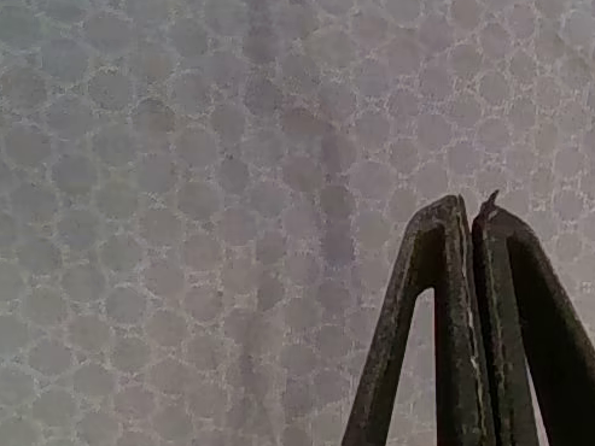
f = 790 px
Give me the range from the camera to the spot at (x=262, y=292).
It's about 17.5 centimeters away.

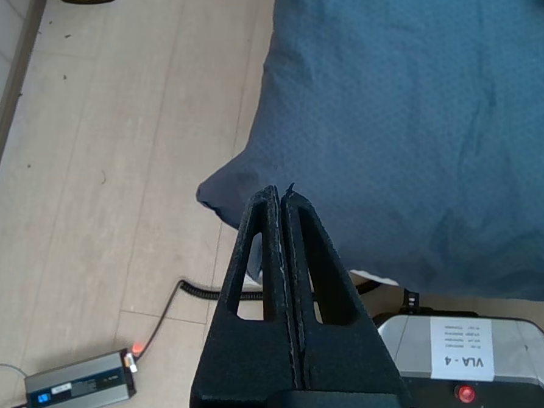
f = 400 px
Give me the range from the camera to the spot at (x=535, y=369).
It's about 69.2 centimeters away.

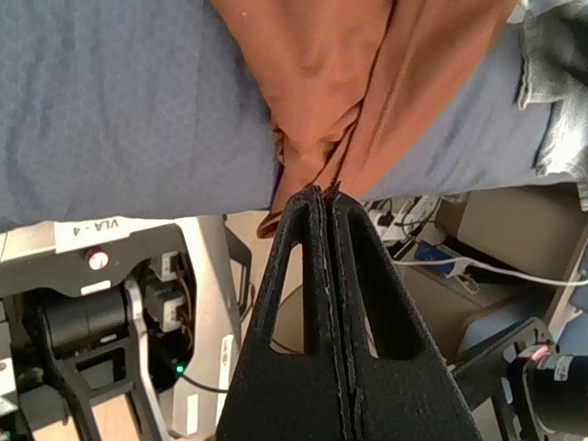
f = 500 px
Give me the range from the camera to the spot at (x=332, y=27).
It's about 27.2 centimeters away.

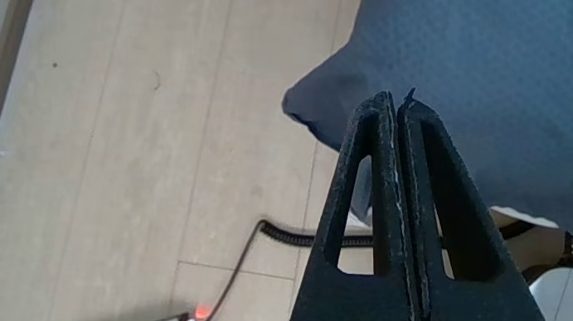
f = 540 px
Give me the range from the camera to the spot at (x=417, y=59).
It's about 38.1 centimeters away.

